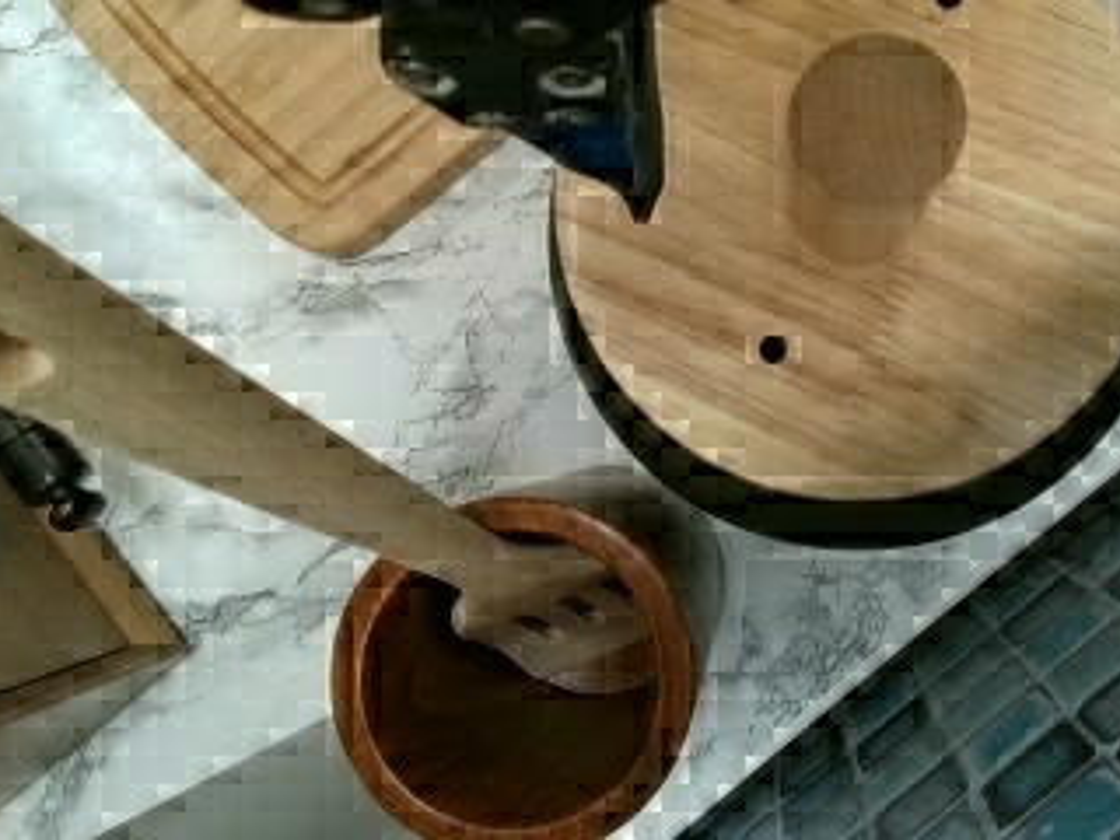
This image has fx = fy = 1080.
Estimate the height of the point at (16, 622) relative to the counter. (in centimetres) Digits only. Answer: 6.3
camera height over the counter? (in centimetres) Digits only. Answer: 41.1
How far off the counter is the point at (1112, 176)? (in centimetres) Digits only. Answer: 18.3
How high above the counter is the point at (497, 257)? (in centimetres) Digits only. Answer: 0.0
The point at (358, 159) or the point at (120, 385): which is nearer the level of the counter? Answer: point at (358, 159)
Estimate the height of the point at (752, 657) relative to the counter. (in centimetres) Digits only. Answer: 0.0
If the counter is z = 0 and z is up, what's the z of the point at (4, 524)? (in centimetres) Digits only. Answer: 4.4
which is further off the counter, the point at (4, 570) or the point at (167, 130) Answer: point at (4, 570)
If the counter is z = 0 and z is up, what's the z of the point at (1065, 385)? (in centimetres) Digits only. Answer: 17.3
